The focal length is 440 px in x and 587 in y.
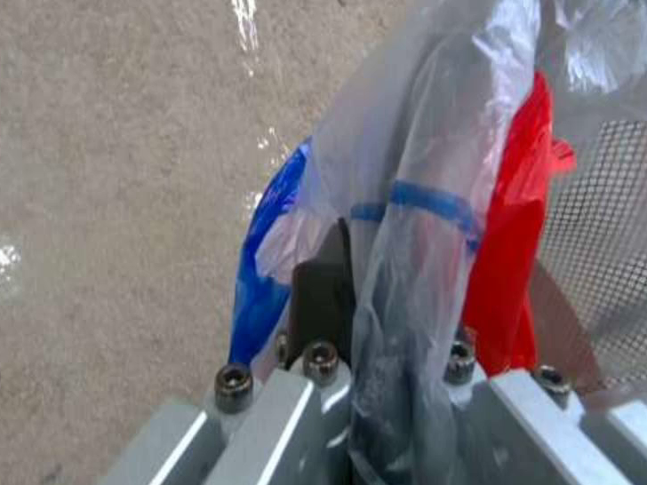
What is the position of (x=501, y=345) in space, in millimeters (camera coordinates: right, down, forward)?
(53, 23, 127)

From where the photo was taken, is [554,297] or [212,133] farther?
[212,133]

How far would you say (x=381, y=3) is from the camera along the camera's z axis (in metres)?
0.562

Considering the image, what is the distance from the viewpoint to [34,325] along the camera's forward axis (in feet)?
1.101

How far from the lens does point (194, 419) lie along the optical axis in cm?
7.9

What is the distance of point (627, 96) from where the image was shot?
0.129 meters

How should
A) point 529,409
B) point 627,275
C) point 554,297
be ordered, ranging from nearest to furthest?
1. point 529,409
2. point 627,275
3. point 554,297

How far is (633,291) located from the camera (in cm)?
18.9

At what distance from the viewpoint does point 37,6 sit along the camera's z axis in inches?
15.26

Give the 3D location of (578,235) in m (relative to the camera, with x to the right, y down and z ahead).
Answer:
(0.112, -0.002, 0.189)

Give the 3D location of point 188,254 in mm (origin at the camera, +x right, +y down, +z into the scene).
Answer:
(-123, 8, 397)

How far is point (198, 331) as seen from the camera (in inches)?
15.24

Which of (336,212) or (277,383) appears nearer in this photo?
(277,383)

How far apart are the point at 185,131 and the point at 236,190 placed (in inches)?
2.56

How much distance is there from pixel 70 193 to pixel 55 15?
0.129 meters

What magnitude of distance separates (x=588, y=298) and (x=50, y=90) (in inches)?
16.59

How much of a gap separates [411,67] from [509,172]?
3.0 cm

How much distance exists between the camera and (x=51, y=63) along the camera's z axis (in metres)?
0.382

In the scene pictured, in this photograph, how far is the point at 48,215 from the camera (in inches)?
14.02

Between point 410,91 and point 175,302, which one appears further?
point 175,302

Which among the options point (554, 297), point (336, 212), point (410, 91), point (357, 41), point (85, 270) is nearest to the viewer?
point (410, 91)

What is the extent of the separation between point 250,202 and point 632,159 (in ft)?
1.084

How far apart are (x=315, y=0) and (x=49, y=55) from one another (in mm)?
286
